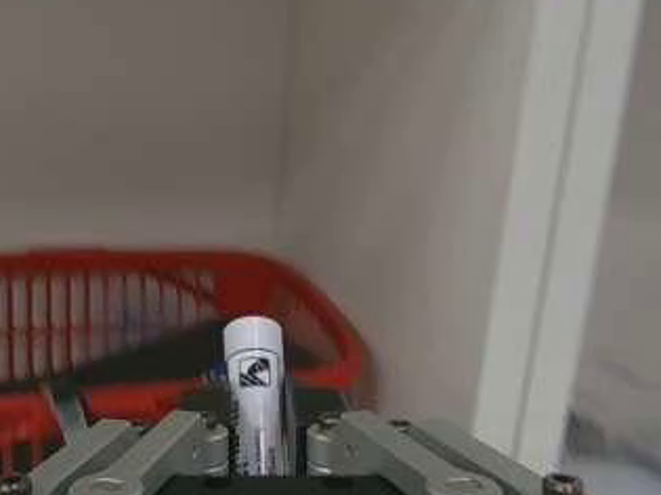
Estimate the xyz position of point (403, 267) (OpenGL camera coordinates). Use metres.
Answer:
(0.030, -0.008, -0.350)

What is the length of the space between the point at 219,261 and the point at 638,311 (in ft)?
1.07

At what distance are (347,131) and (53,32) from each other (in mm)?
171

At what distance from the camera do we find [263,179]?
1.635ft

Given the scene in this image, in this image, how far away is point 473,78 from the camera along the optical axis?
0.962ft

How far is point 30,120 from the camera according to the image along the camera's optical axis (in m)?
0.44

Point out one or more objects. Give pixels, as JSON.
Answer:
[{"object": "pen", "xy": [257, 374]}]

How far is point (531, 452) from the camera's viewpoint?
0.31 metres

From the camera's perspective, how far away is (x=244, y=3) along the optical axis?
0.46 metres

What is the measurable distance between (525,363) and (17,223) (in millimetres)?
296

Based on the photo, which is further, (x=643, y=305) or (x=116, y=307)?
(x=643, y=305)

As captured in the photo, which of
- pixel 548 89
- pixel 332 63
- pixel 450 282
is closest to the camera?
pixel 548 89

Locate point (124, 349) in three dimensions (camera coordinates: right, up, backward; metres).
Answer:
(-0.118, -0.059, -0.463)

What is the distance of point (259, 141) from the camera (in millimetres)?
490

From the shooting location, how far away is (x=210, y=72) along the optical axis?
467 mm

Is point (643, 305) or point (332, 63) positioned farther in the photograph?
point (643, 305)

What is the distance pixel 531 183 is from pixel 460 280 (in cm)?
4.8

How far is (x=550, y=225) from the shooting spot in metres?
0.29
